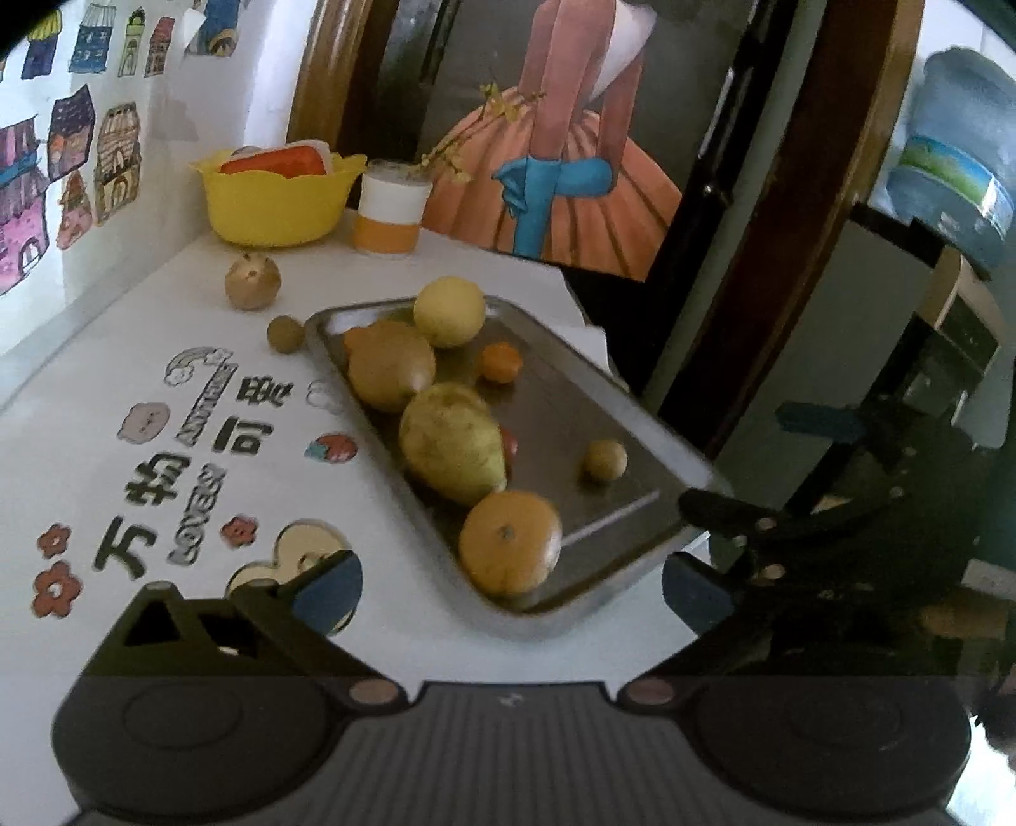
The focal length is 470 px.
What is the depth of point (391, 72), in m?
0.618
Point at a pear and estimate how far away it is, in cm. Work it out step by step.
Pixel: (453, 442)
Edge pixels: (409, 469), (497, 421)
Apparent size = √((497 − 409)² + (469 − 421)²) = 100 px
Real size ≈ 5.2 cm
Distance = focal length × real size ÷ apparent size = 470 × 5.2 ÷ 100 = 24.4 cm
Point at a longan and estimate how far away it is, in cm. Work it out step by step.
Pixel: (605, 461)
Edge pixels: (583, 461), (627, 461)
Apparent size = 627 − 583 = 44 px
Real size ≈ 2.7 cm
Distance = focal length × real size ÷ apparent size = 470 × 2.7 ÷ 44 = 28.8 cm
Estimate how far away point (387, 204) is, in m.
0.461
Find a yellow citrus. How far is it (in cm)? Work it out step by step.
Pixel: (449, 312)
Edge pixels: (427, 284), (474, 338)
Apparent size = √((474 − 427)² + (338 − 284)²) = 72 px
Real size ≈ 5.6 cm
Distance = focal length × real size ÷ apparent size = 470 × 5.6 ÷ 72 = 36.6 cm
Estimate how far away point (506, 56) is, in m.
0.645
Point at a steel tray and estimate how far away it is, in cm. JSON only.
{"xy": [610, 407], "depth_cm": 35.5}
